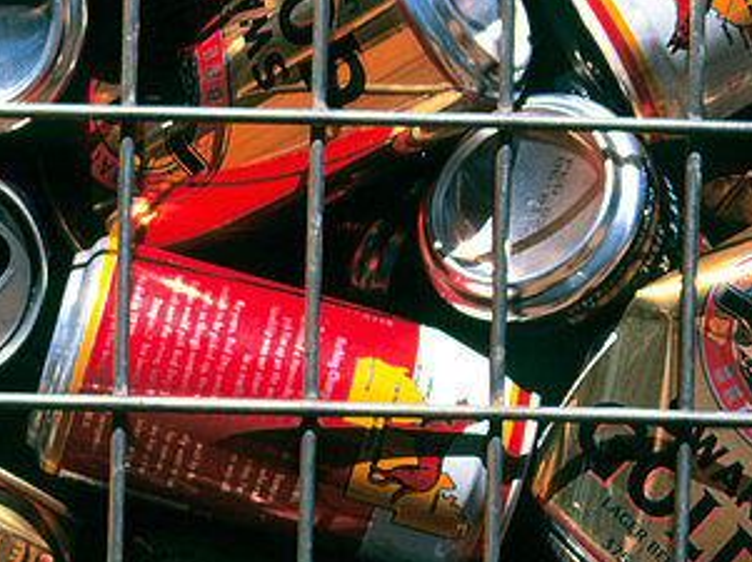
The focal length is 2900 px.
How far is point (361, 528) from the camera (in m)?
0.771
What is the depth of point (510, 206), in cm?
77.9
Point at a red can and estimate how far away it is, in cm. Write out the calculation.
Location: (276, 400)
Endpoints: (51, 345), (518, 460)
Size in the image = √((518 − 51)² + (460 − 345)²) = 481 px
Physical size ≈ 12.6 cm
Distance from the camera = focal length × physical size / size in the image = 2900 × 12.6 / 481 = 76.0 cm
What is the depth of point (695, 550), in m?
0.754
